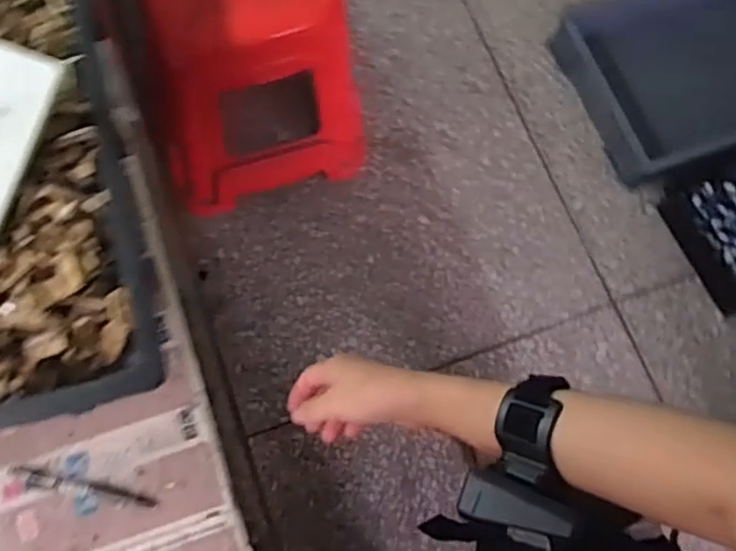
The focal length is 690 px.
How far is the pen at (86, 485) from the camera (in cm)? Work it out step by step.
Edges: (12, 473), (157, 499)
Real size parallel to the image plane ~ 13.5 cm
Size in the image = sqrt((157 - 12)**2 + (499 - 473)**2) = 147 px
Distance = focal length * real size / size in the image = 690 * 13.5 / 147 = 63.4 cm
